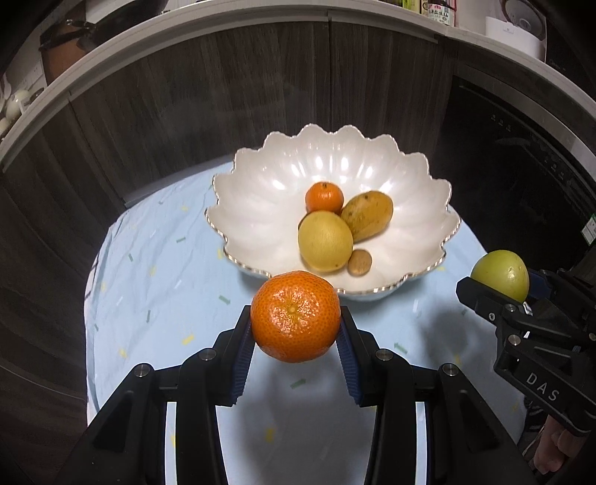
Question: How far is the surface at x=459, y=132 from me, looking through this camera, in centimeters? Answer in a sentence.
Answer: It's roughly 49.8 cm from the lens.

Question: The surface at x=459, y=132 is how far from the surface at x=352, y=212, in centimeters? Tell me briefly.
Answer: Roughly 61.3 cm in a straight line.

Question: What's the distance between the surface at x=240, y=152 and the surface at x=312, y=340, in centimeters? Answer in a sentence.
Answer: My estimate is 27.2 cm.

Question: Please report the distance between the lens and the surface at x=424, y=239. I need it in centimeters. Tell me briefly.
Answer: Roughly 22.8 cm from the viewpoint.

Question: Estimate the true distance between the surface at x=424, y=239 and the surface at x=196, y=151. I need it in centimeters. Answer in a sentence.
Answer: That's roughly 49.8 cm.

